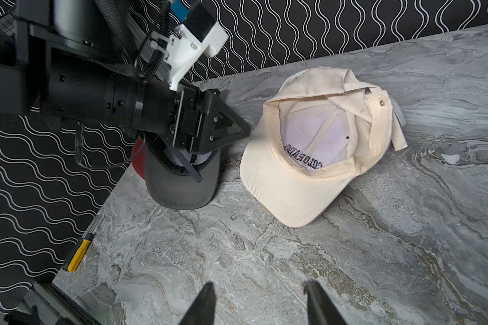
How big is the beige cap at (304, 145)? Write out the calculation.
Actual span: about 25.3 cm
Opposite edges: (247, 190), (379, 87)
Span in the image = sqrt((379 - 247)^2 + (190 - 87)^2) = 167 px
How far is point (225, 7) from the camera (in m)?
0.627
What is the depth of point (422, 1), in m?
0.472
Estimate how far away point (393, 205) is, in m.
0.339
